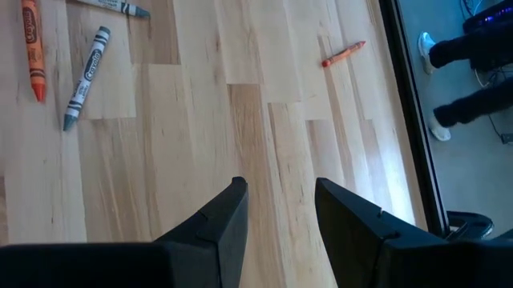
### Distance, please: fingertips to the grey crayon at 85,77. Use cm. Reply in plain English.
The gap from the gripper tips to the grey crayon at 85,77 is around 19.5 cm.

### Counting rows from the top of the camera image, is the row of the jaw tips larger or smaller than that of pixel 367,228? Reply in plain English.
The row number is smaller for the jaw tips.

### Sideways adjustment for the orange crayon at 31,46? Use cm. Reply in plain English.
The lateral shift required before the jaws line up with the orange crayon at 31,46 is 18.4 cm to the left.

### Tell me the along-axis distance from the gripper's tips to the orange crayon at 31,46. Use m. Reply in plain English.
The along-axis distance from the fingertips to the orange crayon at 31,46 works out to 0.110 m.

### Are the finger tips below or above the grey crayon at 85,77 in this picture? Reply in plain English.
In the picture, the finger tips are below the grey crayon at 85,77.

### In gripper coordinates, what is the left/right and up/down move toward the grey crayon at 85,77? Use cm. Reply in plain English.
The sideways and vertical offset from the gripper's axis to the grey crayon at 85,77 is 15.3 cm to the left and 3.4 cm up.

